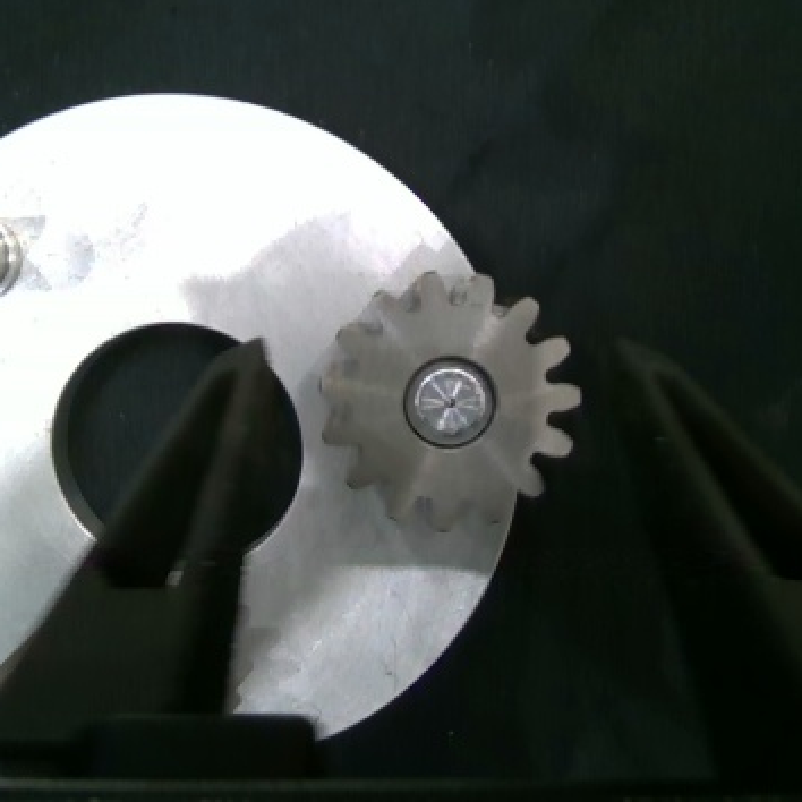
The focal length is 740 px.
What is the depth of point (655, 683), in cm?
16.0
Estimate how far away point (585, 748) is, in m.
0.162
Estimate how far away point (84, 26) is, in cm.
14.6
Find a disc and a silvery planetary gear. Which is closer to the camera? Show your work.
Disc: at (195, 214), depth ~ 14.3 cm
Silvery planetary gear: at (438, 390), depth ~ 11.3 cm
Depths: 11.3 < 14.3
Closer to the camera: silvery planetary gear
